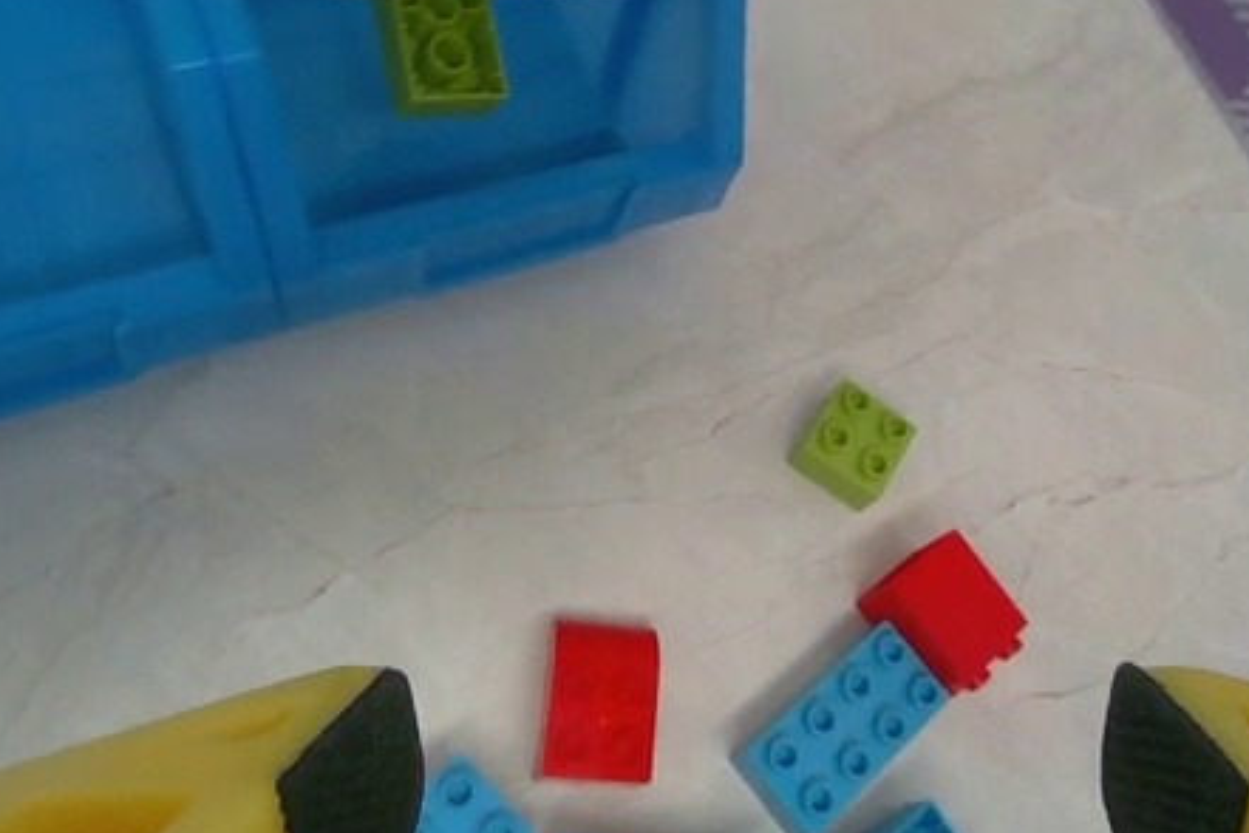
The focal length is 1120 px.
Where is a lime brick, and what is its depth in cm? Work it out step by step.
Location: (446, 49)
Edge pixels: (386, 59), (498, 43)
Size in the image = √((498 − 386)² + (59 − 43)²) = 113 px
True size ≈ 3.5 cm
Distance from the camera = focal length × true size / size in the image = 1120 × 3.5 / 113 = 34.7 cm
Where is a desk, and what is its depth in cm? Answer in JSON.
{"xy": [1054, 191], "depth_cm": 48.5}
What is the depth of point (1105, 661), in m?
0.394
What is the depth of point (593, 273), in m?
0.402
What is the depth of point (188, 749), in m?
0.073
